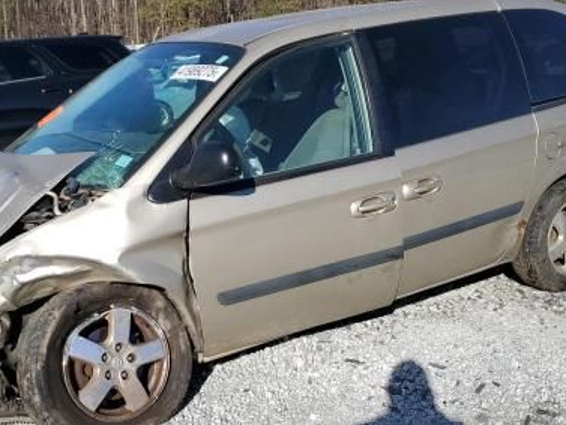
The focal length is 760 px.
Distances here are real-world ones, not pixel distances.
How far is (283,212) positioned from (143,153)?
0.69 m

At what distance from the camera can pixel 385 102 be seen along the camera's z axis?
12.7 ft

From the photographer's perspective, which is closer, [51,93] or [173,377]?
[173,377]

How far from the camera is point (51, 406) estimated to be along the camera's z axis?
3116 mm

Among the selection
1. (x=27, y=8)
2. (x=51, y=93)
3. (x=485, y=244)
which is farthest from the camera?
(x=27, y=8)

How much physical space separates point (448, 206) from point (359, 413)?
1202 mm

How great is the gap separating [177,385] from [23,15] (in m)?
63.4

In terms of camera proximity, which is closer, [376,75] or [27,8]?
[376,75]

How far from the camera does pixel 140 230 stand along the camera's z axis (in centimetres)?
323

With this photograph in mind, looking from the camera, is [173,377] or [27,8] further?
[27,8]

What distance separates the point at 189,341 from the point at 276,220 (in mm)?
693

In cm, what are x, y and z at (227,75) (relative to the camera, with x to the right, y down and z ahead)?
(-26, -64, 358)

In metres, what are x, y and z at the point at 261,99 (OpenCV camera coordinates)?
(-0.10, -0.54, 3.67)

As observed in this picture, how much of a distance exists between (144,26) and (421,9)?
53759mm

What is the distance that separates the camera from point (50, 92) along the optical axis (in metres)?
8.46

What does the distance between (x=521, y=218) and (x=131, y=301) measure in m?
2.44

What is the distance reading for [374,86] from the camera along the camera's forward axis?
12.7 ft

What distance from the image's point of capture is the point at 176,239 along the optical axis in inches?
130

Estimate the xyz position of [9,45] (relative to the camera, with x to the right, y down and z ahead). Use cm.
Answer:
(-310, -189, 852)

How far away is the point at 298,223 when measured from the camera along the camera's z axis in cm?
355

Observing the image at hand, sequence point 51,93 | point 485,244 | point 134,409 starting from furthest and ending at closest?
1. point 51,93
2. point 485,244
3. point 134,409

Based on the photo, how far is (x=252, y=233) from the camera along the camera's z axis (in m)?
3.45

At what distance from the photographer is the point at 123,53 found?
29.9ft
